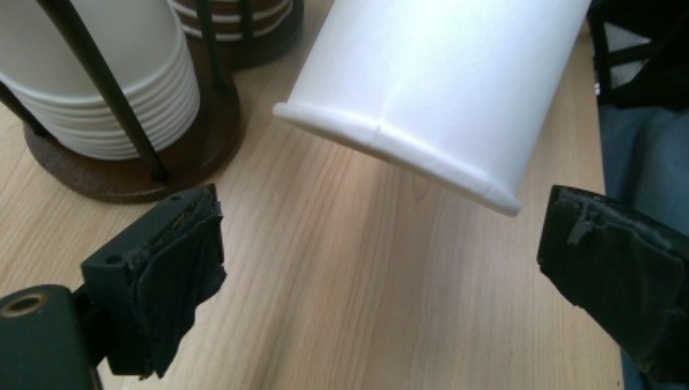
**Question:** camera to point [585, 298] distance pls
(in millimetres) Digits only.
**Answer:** 81

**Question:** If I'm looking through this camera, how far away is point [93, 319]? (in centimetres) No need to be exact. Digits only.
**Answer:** 6

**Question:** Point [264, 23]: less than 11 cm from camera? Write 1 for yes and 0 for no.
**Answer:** 0

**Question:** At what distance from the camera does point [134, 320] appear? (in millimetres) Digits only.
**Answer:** 62

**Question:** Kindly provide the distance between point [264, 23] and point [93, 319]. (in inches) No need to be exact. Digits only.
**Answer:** 8

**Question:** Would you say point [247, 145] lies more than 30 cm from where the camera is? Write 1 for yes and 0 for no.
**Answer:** 0

